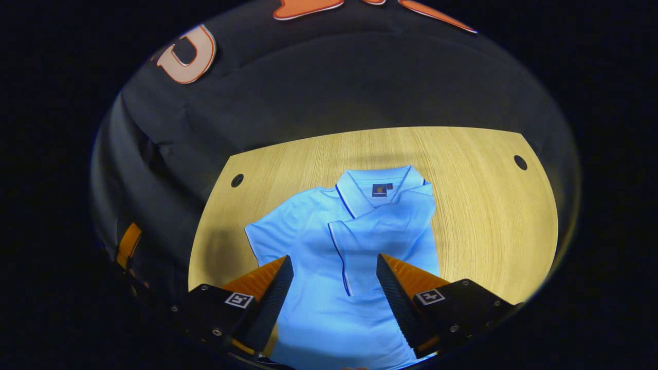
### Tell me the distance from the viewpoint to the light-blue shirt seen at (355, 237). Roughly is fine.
11 inches

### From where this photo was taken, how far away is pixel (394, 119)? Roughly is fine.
14 inches

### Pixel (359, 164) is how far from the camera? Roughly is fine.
15 inches

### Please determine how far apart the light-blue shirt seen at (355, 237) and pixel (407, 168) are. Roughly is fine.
7 inches

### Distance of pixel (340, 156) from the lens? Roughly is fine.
16 inches

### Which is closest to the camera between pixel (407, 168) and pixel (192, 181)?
pixel (407, 168)

